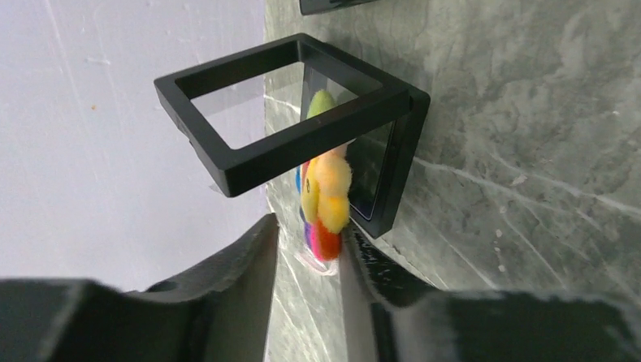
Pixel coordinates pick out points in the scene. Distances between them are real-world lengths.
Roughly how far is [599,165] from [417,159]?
6.1 cm

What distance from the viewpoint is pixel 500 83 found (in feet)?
0.34

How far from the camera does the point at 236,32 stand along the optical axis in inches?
8.41

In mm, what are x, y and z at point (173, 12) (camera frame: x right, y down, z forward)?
(-80, -92, 191)

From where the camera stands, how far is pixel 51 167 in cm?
19.7

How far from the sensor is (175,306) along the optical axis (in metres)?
0.04

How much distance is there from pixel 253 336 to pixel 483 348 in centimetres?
6.8

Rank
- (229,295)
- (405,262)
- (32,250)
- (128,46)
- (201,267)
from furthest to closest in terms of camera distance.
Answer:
(32,250), (128,46), (405,262), (201,267), (229,295)

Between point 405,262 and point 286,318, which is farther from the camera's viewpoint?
point 286,318

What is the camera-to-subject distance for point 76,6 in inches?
6.61

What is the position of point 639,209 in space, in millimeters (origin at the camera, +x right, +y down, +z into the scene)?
(78, 7, 84)

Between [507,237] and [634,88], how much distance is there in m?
0.06

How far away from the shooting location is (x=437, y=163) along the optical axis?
0.434ft

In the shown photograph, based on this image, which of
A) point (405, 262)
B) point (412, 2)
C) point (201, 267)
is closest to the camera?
point (201, 267)

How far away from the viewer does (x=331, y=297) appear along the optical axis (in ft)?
0.78

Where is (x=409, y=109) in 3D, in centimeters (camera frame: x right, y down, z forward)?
(3.1, -2.5, 12.1)

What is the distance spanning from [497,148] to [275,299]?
0.910 ft

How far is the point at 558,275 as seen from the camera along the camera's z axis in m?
0.10

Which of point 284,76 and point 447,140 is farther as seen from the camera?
point 284,76

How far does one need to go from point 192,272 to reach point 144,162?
6.46 inches

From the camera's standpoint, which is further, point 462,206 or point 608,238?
point 462,206

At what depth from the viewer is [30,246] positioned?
0.21 meters
